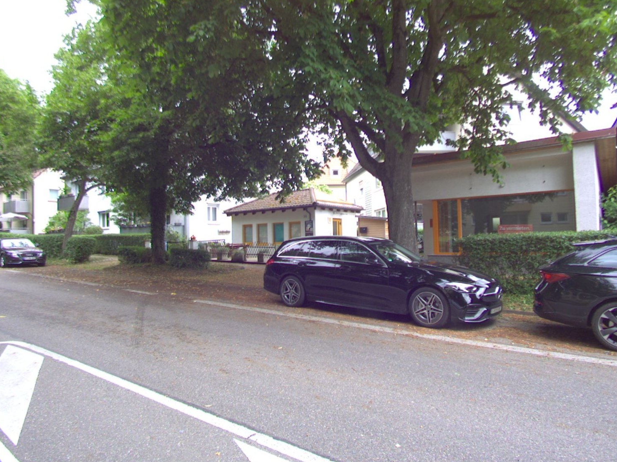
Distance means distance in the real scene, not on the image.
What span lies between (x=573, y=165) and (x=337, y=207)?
1134 cm

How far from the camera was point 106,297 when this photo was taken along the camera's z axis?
9762 millimetres

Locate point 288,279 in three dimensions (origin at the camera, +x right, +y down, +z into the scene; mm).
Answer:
(-407, 962, 8404)

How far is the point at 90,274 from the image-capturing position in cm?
1652

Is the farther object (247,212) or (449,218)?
(247,212)

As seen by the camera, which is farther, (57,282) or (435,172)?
(435,172)

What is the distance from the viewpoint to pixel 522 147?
12.7 meters

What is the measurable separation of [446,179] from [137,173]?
10466 millimetres

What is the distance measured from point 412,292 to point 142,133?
8.63 m

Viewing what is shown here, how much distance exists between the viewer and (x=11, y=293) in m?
10.5

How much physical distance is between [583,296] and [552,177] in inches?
339

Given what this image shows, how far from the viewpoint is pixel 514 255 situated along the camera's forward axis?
29.3ft

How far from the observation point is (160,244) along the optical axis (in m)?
16.5

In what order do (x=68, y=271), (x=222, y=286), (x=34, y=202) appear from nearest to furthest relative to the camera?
(x=222, y=286)
(x=68, y=271)
(x=34, y=202)

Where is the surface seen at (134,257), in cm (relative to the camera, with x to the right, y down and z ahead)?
(-771, 112, 1807)

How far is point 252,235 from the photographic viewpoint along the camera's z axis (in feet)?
77.1

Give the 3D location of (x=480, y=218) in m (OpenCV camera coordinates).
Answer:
(7.57, -0.56, 18.74)

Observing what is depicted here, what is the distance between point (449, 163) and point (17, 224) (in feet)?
155

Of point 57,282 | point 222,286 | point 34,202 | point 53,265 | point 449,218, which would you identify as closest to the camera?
point 222,286

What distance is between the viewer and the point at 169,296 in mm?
9940

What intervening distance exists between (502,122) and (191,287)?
29.5 feet

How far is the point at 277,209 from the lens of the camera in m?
22.0

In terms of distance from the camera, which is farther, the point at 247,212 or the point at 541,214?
the point at 247,212
